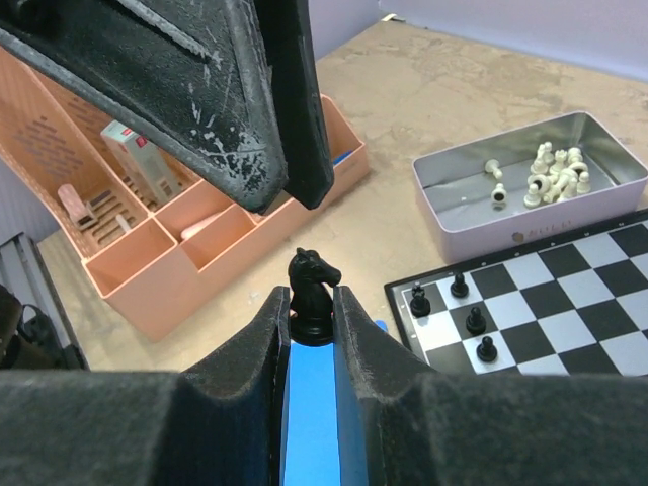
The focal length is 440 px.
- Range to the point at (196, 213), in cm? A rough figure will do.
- Approx. 48 centimeters
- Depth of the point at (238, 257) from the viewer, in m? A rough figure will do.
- Approx. 0.47 meters
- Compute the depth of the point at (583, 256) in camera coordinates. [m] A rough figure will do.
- Approx. 0.39 meters
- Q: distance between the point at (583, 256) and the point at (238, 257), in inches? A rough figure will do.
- Approx. 13 inches
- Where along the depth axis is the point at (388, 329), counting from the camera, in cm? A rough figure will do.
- Approx. 40 centimeters
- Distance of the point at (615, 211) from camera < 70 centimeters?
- Yes
